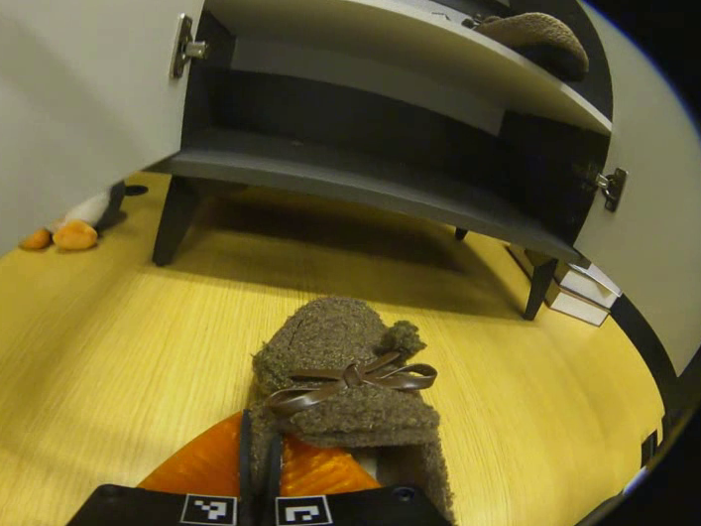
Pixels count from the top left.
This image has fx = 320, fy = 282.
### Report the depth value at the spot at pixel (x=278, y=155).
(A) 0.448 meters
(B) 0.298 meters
B

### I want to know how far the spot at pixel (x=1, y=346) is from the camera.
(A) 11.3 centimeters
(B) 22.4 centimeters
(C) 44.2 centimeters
A

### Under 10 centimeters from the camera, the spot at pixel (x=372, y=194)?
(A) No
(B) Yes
A

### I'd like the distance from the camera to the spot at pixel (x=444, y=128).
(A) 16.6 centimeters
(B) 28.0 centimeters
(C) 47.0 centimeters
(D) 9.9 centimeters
C

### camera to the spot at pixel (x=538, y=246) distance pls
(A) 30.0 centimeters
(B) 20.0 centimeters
A

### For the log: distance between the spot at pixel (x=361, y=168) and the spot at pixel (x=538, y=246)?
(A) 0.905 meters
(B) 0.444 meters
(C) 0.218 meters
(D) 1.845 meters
C

